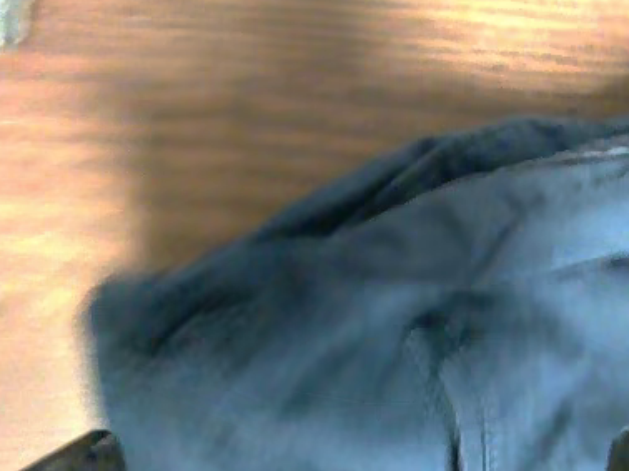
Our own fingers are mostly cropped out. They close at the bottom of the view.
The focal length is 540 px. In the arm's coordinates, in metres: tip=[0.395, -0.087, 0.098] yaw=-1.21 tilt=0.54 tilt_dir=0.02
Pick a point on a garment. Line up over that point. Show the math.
Garment: pixel (558, 280)
Where the gripper would land: (313, 378)
Offset right in the picture ≈ 0.086 m
Offset up in the picture ≈ 0.034 m
Picture right, in the arm's axes = (cos(yaw), sin(yaw)) = (cos(-1.21), sin(-1.21)) = (0.353, -0.936)
Picture up, in the arm's axes = (-sin(yaw), cos(yaw)) = (0.936, 0.353)
Move = offset right * picture right + offset up * picture up = 0.086 * (0.353, -0.936) + 0.034 * (0.936, 0.353) = (0.062, -0.068) m
New position = tip + move = (0.395, -0.087) + (0.062, -0.068) = (0.457, -0.155) m
Length of the move = sqrt(0.062^2 + (-0.068)^2) = 0.092 m
Lined up to begin with (within 0.02 m)? 0.092 >= 0.02, so no
